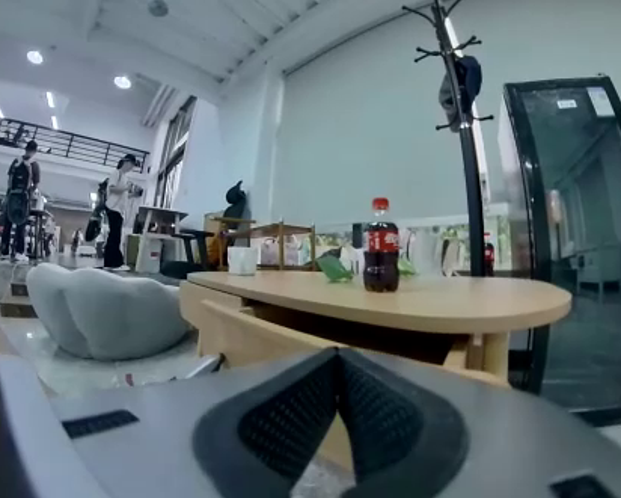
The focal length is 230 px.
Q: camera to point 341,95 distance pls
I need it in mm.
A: 1651 millimeters.
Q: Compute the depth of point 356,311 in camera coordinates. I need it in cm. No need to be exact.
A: 24 centimeters.
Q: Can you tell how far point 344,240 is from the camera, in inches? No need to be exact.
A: 63 inches.
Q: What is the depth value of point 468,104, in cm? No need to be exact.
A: 61 centimeters.
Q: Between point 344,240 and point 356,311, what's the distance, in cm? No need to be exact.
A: 137 centimeters.
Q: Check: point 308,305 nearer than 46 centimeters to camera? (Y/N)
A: Y.
